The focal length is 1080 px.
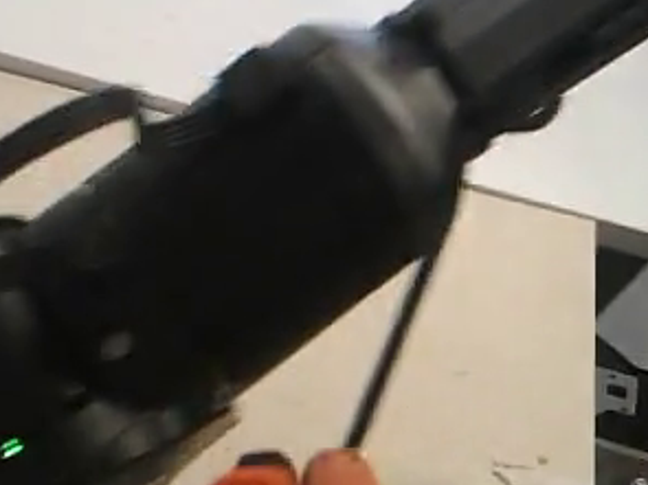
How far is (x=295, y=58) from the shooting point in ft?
0.746

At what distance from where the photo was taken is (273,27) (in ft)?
3.662

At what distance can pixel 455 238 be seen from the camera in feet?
2.757

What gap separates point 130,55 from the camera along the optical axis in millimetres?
1005

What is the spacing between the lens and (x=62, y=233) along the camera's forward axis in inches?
9.04

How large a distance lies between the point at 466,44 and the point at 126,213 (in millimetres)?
90

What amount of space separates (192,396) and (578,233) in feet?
2.258

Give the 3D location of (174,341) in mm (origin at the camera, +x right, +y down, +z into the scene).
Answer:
(-32, 21, 227)

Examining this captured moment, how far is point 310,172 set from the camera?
223mm

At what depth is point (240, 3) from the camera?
1157 millimetres

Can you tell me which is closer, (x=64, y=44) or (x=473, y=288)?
(x=473, y=288)

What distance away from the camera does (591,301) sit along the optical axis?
31.51 inches

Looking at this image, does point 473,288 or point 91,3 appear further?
point 91,3

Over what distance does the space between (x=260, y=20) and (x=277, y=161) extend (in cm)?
93.0

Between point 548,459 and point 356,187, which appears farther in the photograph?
point 548,459

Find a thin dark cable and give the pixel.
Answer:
(396,334)

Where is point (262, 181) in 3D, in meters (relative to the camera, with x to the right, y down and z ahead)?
(-0.013, -0.013, 0.225)

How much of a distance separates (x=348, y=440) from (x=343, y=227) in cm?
42.1
